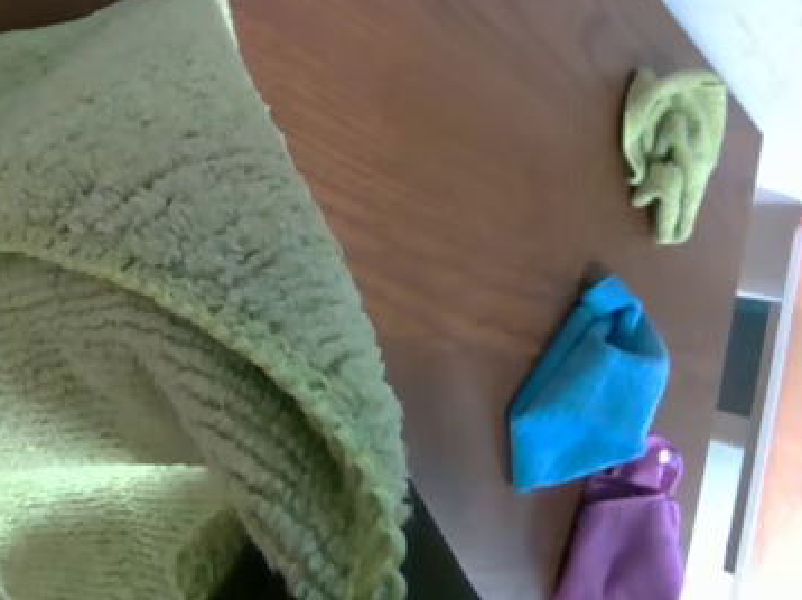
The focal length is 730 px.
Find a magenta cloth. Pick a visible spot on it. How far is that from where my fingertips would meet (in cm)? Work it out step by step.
Where the fingertips would meet: pixel (332, 491), depth ≈ 9.5 cm
Magenta cloth: pixel (619, 583), depth ≈ 62.7 cm
Ahead = object depth - fingertip depth = 62.7 - 9.5 = 53.2 cm
Right of the fingertips ≈ 24.4 cm
Down from the fingertips ≈ 27.0 cm
Straight-line distance = sqrt(ahead^2 + right^2 + down^2) = sqrt(53.2^2 + 24.4^2 + 27.0^2) = 64.5 cm
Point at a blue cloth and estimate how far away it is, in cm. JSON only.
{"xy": [585, 404], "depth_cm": 53.0}
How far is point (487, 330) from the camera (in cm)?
51.3
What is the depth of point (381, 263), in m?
0.421
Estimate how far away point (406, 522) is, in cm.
7.2
